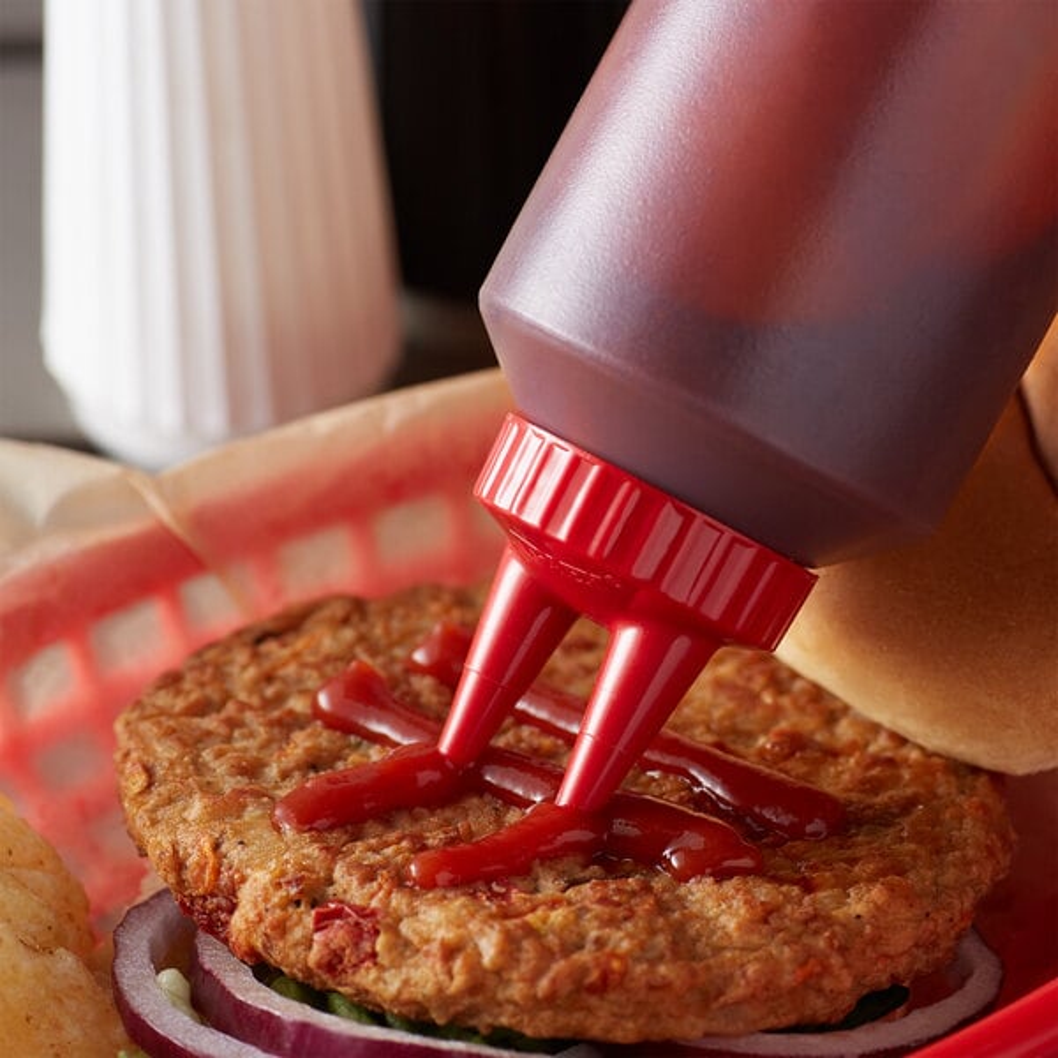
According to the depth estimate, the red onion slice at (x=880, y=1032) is 0.32 m from the camera.
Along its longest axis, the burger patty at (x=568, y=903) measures 0.10 m.
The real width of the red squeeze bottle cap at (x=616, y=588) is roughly 0.04 m.
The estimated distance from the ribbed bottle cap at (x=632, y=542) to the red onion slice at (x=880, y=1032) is 0.06 m.
